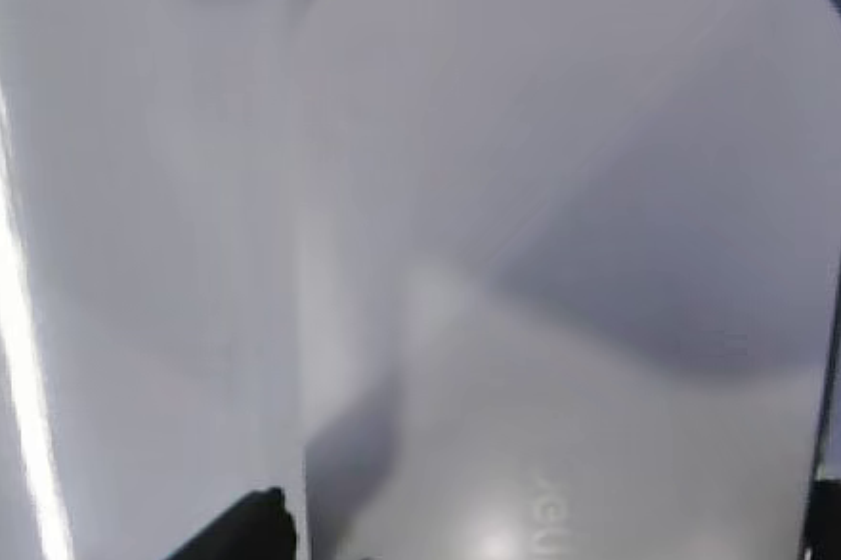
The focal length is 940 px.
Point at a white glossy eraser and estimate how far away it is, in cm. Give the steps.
Location: (570, 367)
Endpoints: (312, 390), (822, 390)
Apparent size = 822 - 312 = 510 px
Actual size ~ 6.0 cm
Distance = focal length * actual size / apparent size = 940 * 6.0 / 510 = 11.1 cm
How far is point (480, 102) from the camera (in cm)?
10.1
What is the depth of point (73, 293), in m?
0.154
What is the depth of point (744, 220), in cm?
10.3
